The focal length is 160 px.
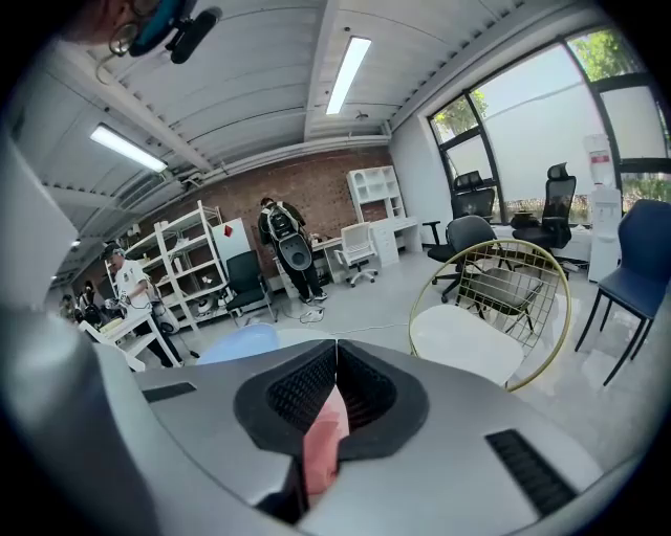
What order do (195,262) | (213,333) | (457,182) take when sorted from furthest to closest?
(195,262), (213,333), (457,182)

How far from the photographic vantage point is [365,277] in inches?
98.00

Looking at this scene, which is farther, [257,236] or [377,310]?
[257,236]

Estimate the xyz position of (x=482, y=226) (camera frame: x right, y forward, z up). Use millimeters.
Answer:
(923, 799, 232)

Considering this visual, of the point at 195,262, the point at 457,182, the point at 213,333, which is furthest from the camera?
the point at 195,262

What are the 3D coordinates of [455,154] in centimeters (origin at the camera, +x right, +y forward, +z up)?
(196.6, 200.2, 183.0)

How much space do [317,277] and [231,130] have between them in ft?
8.431

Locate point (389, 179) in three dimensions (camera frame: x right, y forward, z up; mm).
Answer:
(1027, 2917, 1687)

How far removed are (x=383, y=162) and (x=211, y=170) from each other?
3489 mm

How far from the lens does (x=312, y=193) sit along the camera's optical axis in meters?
2.876

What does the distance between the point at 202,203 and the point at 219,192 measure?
15.82 inches

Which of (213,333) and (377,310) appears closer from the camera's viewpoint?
(377,310)

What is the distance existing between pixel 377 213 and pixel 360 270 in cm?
144.4

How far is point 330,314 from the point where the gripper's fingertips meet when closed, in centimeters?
169.7

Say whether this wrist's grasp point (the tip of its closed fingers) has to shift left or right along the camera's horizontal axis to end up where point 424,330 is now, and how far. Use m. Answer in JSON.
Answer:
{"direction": "right", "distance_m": 0.325}

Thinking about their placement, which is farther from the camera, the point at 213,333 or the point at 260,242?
the point at 260,242

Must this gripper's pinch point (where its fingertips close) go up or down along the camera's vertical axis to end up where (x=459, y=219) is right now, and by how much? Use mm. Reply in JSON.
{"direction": "up", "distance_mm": 319}

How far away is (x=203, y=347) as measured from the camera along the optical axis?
5.085ft

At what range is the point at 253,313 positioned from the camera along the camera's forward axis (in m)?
2.236

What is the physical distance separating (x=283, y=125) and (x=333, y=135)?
1.169 m

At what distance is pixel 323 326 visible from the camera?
155.0cm

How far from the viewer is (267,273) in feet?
9.379

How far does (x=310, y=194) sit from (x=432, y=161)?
7.493ft

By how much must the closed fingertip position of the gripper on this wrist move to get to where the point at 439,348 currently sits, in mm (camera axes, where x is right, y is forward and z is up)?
(338, 326, -227)

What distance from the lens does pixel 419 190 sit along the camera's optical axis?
9.043 ft

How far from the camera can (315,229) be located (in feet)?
9.813

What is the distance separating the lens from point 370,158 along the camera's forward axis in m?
3.026
